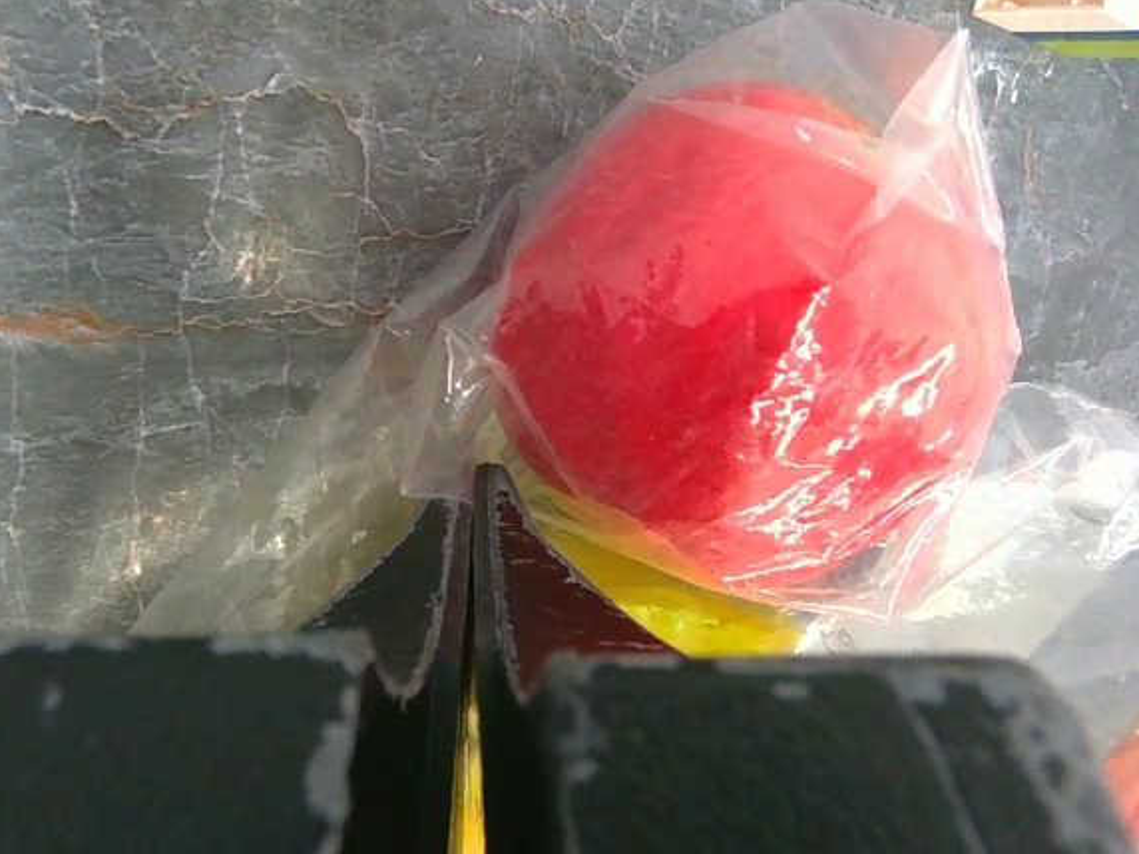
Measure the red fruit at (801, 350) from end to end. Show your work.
True span ≈ 7.5 cm
Edge pixels: (547, 198), (975, 455)
Span in pixels = √((975 - 547)² + (455 - 198)²) = 499 px
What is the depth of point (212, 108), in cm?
13.4
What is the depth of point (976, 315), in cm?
12.2
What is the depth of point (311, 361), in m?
0.16
